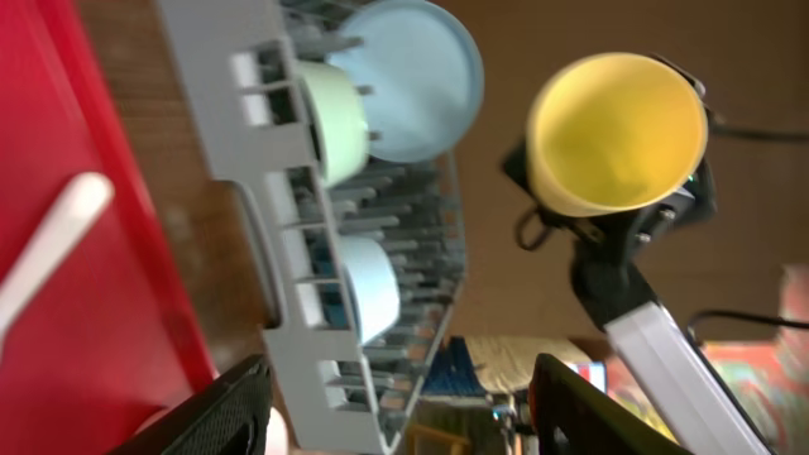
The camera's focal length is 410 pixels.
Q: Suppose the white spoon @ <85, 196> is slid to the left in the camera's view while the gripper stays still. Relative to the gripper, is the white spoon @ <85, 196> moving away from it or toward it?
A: away from it
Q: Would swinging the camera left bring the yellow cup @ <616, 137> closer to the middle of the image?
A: no
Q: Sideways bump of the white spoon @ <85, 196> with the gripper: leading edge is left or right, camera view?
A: left
